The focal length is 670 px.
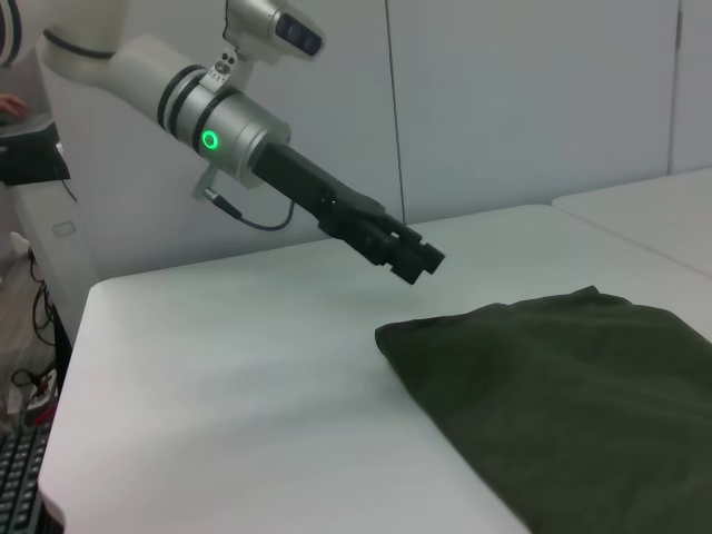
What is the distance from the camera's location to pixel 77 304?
1658 millimetres

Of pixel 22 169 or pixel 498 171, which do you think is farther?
pixel 22 169

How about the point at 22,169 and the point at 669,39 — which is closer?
the point at 669,39

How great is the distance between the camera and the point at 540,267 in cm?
71.0

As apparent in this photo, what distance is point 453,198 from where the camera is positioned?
2.933 ft

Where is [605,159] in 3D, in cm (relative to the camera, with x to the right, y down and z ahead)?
(33.2, -15.0, 92.8)

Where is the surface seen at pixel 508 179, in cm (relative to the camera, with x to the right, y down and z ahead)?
(19.6, -12.0, 90.3)

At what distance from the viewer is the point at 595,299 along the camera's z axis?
57.1 cm

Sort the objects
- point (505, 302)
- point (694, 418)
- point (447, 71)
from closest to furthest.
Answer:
point (694, 418) → point (505, 302) → point (447, 71)

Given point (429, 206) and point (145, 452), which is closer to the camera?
point (145, 452)

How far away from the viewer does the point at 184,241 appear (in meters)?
0.828

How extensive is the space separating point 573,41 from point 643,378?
0.518m

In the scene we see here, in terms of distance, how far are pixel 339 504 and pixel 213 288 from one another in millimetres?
392

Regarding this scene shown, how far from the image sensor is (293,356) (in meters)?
0.581

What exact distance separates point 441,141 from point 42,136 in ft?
3.404

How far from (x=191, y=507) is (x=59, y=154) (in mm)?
1307

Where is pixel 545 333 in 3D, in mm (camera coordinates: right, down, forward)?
(140, 49, 516)

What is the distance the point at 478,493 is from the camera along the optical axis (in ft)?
1.317

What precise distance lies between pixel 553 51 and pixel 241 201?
427 millimetres

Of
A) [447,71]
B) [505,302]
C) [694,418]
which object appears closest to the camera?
[694,418]

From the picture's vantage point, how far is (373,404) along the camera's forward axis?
50.0 cm

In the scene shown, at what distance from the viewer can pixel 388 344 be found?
56.4 centimetres

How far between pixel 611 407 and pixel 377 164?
47.6cm
